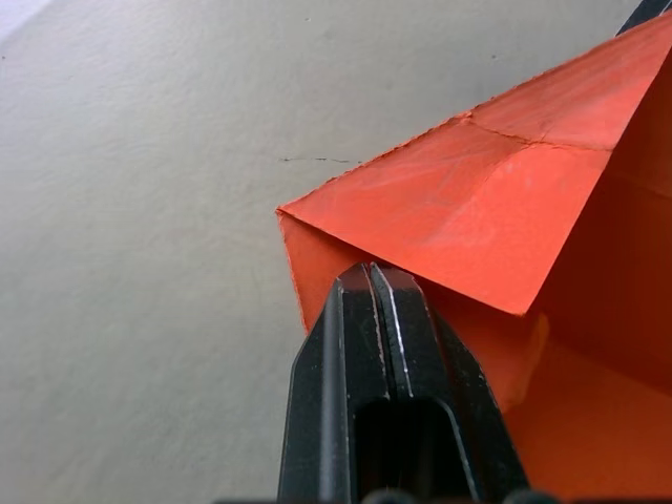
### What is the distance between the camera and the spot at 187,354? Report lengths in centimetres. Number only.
9.3

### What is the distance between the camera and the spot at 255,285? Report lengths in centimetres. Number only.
10.2

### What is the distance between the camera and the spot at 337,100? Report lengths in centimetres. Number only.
13.9

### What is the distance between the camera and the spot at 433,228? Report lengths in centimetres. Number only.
10.1

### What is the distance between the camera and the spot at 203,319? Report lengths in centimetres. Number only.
9.7

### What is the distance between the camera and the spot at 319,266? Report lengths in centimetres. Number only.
10.1

